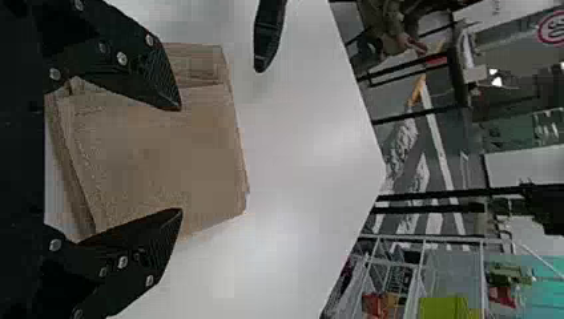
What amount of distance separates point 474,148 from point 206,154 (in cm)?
1002.2

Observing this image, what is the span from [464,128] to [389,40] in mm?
7791

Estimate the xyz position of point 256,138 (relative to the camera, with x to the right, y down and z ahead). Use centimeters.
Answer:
(-4.7, -3.0, 44.9)

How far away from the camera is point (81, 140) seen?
0.795ft

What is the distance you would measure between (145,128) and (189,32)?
172 mm

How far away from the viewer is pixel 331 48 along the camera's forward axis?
2.277 ft

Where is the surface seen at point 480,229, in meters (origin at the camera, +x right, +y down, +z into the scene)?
(4.994, 1.826, 7.351)

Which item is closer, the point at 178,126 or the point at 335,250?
the point at 178,126

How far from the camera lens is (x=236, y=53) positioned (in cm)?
44.1

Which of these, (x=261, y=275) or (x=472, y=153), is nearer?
(x=261, y=275)

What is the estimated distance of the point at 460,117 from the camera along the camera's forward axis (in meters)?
8.047

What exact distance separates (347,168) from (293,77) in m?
0.249

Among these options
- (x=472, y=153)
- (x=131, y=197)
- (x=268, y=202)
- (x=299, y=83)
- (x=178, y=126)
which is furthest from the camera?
(x=472, y=153)

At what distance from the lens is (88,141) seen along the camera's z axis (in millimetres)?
246

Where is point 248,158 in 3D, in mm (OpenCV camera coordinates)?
(-57, 1, 430)

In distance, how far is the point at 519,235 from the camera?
7280 mm

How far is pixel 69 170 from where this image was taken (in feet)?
0.779

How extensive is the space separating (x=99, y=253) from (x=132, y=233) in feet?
0.100

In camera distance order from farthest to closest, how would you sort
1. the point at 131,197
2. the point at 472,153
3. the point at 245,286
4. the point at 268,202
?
the point at 472,153
the point at 268,202
the point at 245,286
the point at 131,197

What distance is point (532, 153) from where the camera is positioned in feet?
25.635

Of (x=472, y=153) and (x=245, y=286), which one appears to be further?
(x=472, y=153)

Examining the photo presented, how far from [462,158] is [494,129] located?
7.090 ft

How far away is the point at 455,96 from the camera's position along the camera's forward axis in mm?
1626
